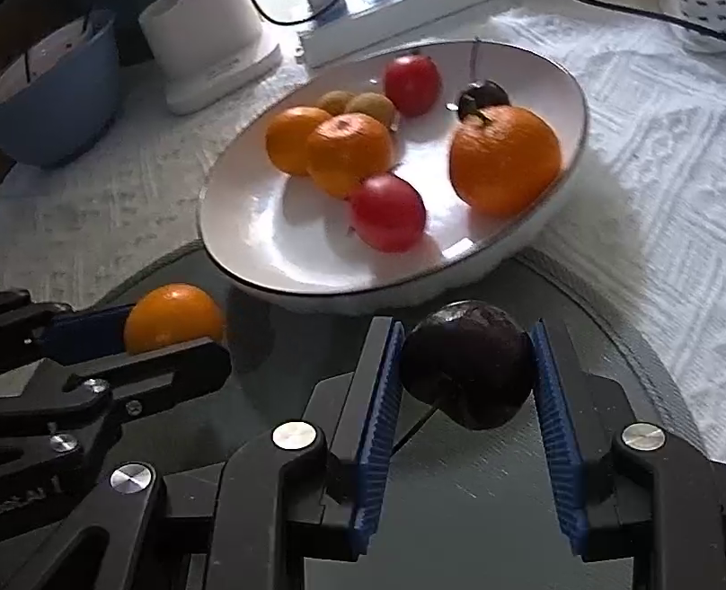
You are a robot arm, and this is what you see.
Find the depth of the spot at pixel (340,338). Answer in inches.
8.3 inches
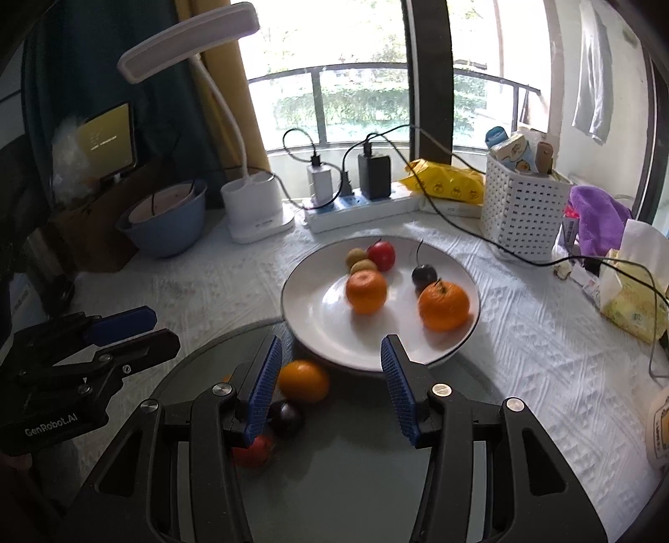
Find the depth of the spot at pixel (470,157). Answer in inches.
68.6 inches
